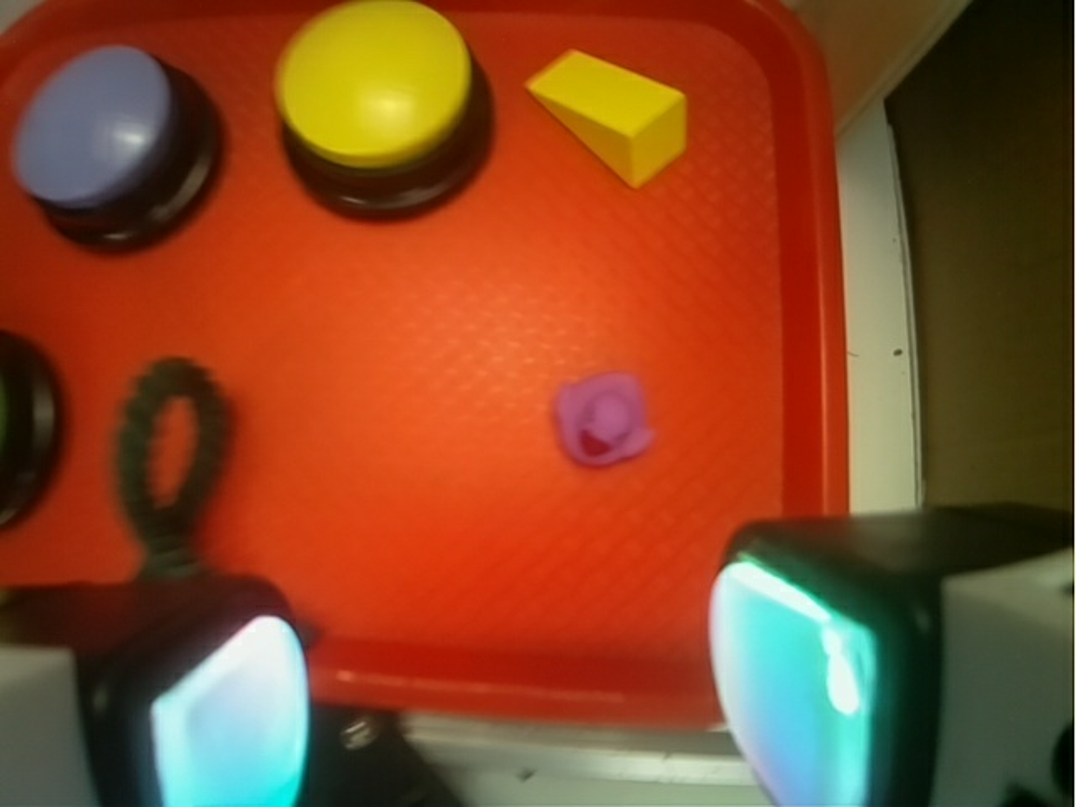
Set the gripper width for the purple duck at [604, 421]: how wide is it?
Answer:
I'd say 40 millimeters.
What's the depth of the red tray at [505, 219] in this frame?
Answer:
Maybe 252 millimeters.
